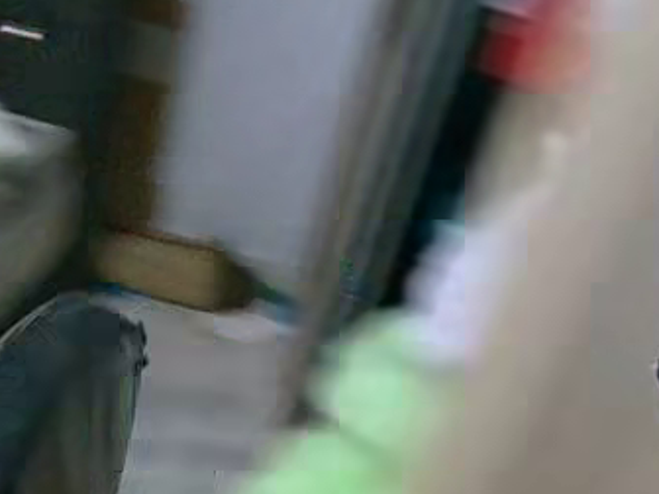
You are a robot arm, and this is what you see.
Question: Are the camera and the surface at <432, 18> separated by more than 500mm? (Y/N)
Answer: Y

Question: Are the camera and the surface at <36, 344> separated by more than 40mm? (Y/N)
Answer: Y

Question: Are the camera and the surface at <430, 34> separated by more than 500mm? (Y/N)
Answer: Y

